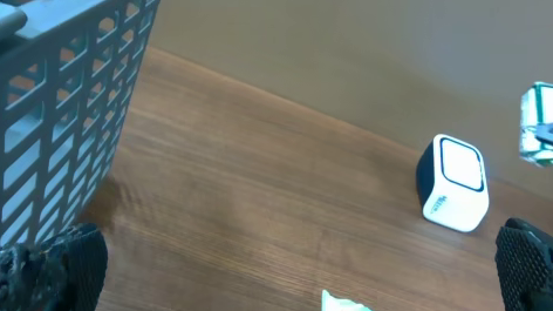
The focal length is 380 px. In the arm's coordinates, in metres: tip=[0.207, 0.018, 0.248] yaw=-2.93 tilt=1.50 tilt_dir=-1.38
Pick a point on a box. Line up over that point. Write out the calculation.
Box: at (536, 120)
Going straight down, the gripper lands: below the image
Gap right in the image ≈ 0.312 m
Gap up in the image ≈ 0.313 m
Image right, in the arm's axes = (cos(yaw), sin(yaw)) = (cos(-2.93), sin(-2.93)) = (-0.978, -0.210)
Image up, in the arm's axes = (-sin(yaw), cos(yaw)) = (0.210, -0.978)
Move = gap right × image right + gap up × image up = 0.312 × (-0.978, -0.210) + 0.313 × (0.210, -0.978) = (-0.239, -0.372) m
Target = tip + move = (0.207, 0.018) + (-0.239, -0.372) = (-0.032, -0.354) m
Distance to move = √((-0.239)² + (-0.372)²) = 0.442 m
Already lined up (within 0.02 m)? 0.442 ≥ 0.02, so no
